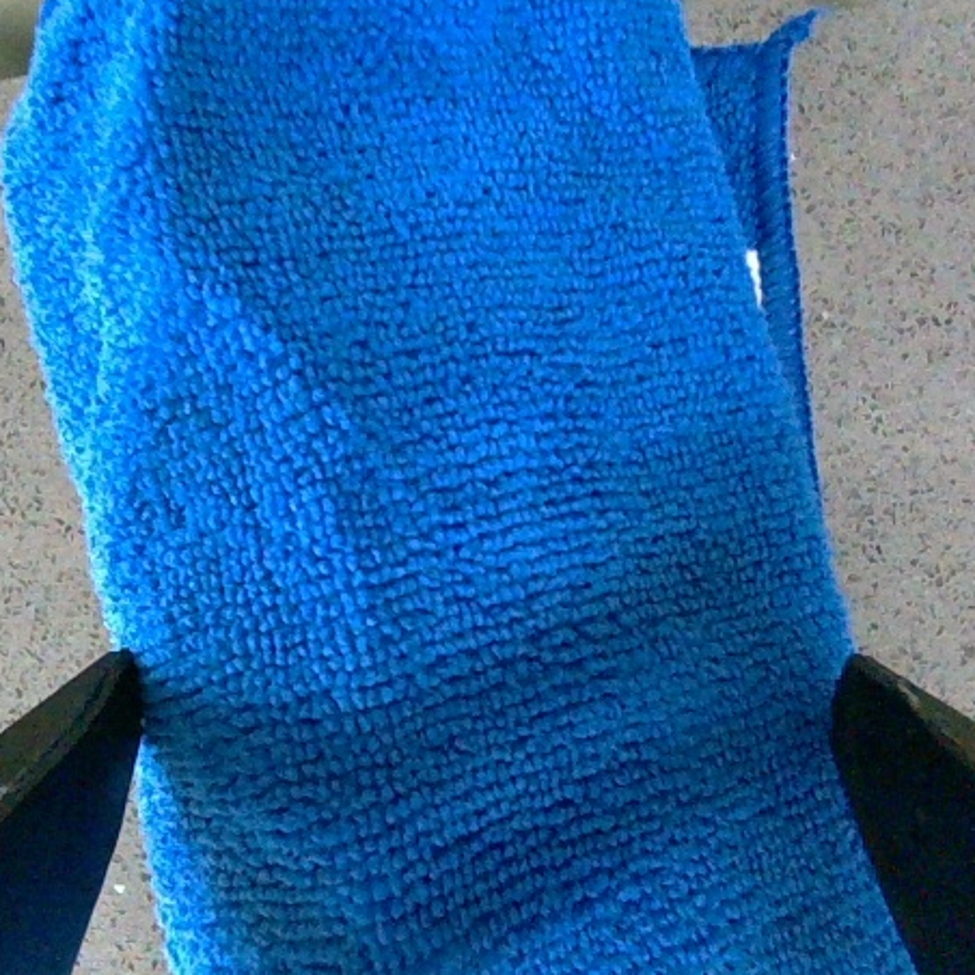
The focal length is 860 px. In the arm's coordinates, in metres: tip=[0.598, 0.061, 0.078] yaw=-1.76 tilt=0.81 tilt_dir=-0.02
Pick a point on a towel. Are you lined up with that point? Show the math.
Towel: pixel (445, 473)
Going straight down, the gripper lands at: (476, 687)
Error right in the image ≈ -0.002 m
Error up in the image ≈ 0.022 m
Image right, in the arm's axes = (cos(yaw), sin(yaw)) = (cos(-1.76), sin(-1.76)) = (-0.188, -0.982)
Image up, in the arm's axes = (-sin(yaw), cos(yaw)) = (0.982, -0.188)
Move = error right · image right + error up · image up = -0.002 · (-0.188, -0.982) + 0.022 · (0.982, -0.188) = (0.022, -0.002) m
Target = tip + move = (0.598, 0.061) + (0.022, -0.002) = (0.620, 0.059) m
Distance to move = √(0.022² + (-0.002)²) = 0.022 m
Lined up (within 0.02 m)? 0.022 ≥ 0.02, so no
